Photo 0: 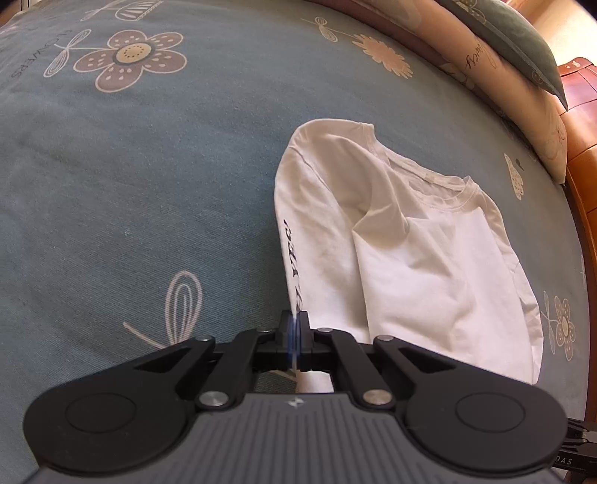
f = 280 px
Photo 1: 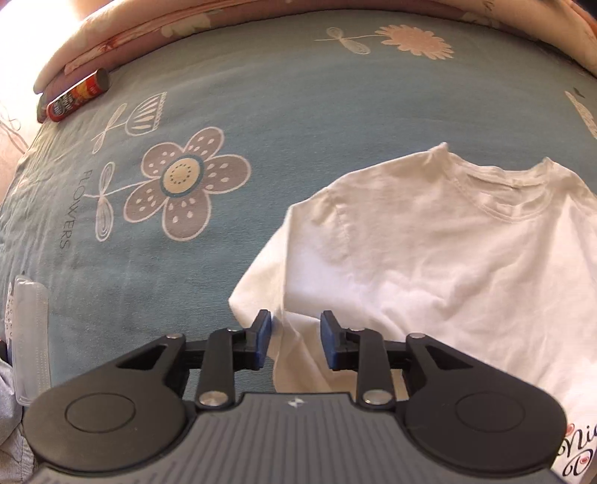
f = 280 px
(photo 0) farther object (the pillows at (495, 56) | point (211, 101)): The pillows at (495, 56).
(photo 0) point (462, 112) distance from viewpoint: 48.3 cm.
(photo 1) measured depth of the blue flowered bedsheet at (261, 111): 33.3 cm.
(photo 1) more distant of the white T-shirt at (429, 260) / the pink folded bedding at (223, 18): The pink folded bedding.
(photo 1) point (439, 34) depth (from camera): 37.5 cm.
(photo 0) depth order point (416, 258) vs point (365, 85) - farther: Point (365, 85).
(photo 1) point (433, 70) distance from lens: 32.9 cm.
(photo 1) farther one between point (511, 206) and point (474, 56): Point (474, 56).
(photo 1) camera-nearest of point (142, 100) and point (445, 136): Point (445, 136).
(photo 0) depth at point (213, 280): 20.6 cm.
